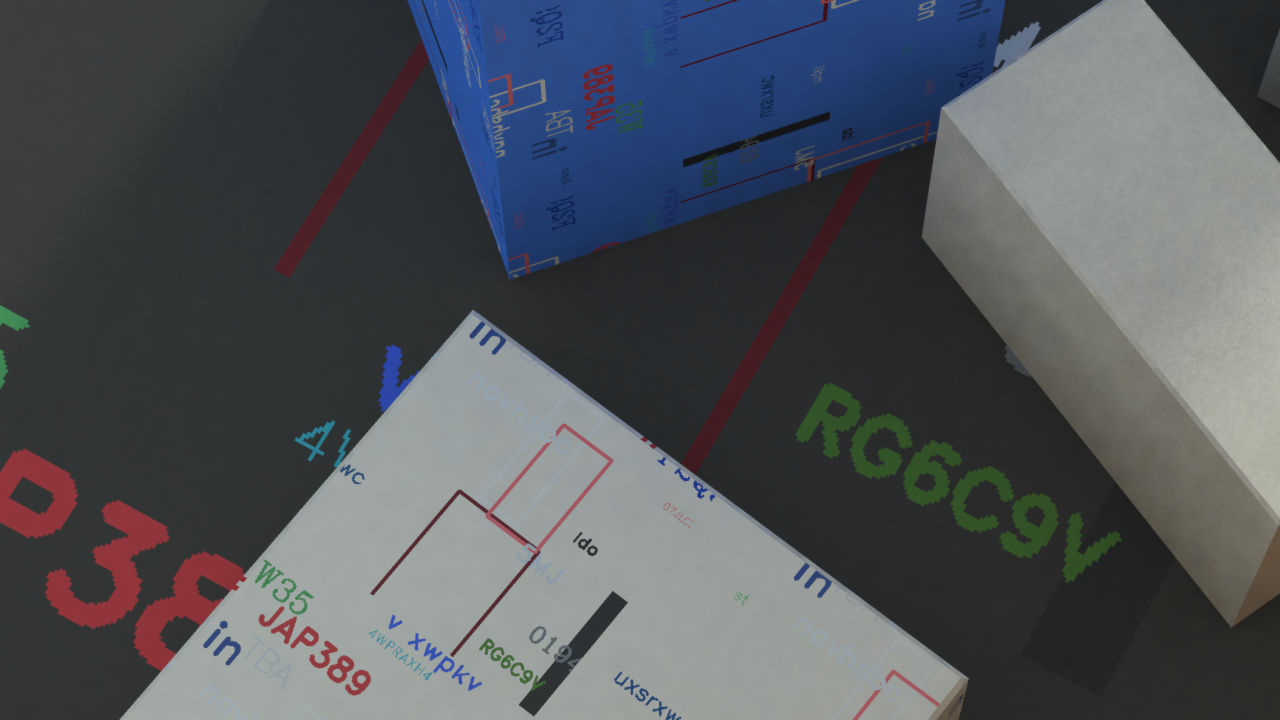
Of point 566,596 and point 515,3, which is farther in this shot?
point 566,596

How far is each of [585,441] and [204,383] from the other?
0.208 ft

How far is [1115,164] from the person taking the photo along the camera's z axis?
515 mm

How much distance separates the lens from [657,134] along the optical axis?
20.86 inches

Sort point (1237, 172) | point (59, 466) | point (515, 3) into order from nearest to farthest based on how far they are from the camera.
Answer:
point (515, 3) → point (1237, 172) → point (59, 466)

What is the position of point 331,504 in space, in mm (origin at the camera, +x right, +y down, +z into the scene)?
(-41, 19, 521)

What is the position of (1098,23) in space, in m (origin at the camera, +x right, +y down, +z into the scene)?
(0.061, -0.045, 0.522)

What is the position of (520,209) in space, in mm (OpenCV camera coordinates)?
(-16, -21, 537)

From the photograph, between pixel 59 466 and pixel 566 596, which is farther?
pixel 59 466

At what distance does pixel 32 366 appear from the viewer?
0.56m

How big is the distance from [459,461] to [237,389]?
0.153ft

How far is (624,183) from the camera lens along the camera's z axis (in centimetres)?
54.2

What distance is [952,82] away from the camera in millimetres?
549

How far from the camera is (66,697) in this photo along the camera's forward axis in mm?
540

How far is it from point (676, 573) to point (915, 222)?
7.5 cm

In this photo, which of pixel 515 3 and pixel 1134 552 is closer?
pixel 515 3

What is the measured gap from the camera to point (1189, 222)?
1.680 ft

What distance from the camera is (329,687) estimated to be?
20.18 inches

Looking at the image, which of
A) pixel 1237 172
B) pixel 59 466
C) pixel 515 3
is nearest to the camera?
pixel 515 3

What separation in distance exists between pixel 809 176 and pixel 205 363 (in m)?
0.09

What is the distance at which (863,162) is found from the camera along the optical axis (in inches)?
22.25
